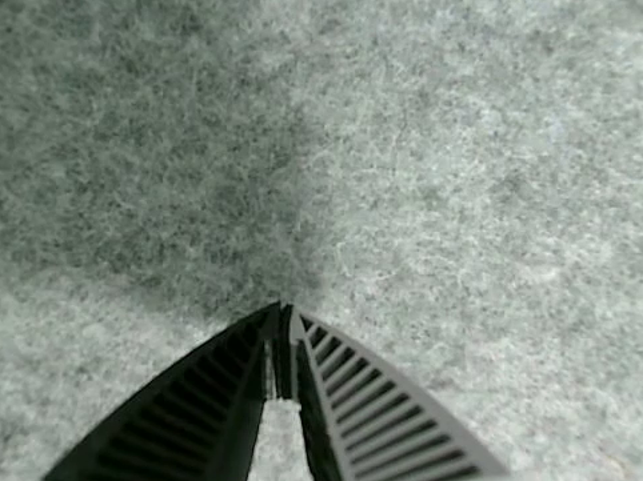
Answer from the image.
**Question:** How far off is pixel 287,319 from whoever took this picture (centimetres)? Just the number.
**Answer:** 12.1

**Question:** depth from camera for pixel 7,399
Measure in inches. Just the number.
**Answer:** 4.9

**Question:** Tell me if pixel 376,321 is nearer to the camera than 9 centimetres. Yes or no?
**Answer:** No

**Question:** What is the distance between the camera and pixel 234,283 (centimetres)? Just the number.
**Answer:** 13.1

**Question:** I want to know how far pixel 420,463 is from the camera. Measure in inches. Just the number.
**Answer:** 3.3

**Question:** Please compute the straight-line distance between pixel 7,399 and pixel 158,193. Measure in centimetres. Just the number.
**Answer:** 5.3

